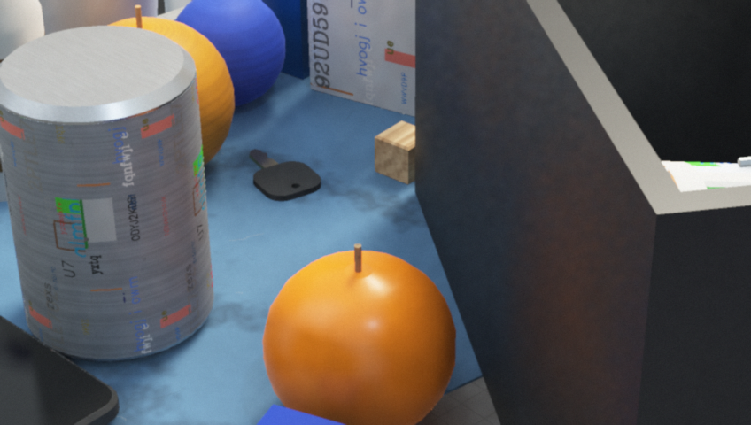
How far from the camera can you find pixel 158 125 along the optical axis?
554mm

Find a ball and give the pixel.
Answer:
(241, 42)

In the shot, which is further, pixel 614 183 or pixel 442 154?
pixel 442 154

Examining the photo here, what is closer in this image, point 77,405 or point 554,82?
point 554,82

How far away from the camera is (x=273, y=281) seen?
64.6cm

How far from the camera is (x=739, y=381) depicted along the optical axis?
0.40 meters

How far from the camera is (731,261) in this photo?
14.78 inches

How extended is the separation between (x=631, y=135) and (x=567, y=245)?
60 mm

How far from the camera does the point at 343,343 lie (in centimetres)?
52.2

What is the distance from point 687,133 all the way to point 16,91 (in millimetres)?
305

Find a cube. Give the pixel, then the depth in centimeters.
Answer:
(396, 152), 70.6 centimeters

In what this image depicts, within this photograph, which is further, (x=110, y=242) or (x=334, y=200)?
(x=334, y=200)

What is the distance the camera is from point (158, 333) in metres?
0.59

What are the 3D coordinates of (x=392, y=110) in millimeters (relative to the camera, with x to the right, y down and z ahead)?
(8, -50, 770)

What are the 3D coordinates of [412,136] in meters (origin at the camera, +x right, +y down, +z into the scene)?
(0.017, -0.034, 0.709)

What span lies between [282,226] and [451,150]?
0.10 m

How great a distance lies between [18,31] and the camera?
0.67m

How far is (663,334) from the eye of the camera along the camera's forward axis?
15.10 inches

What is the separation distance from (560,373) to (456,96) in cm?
15.1
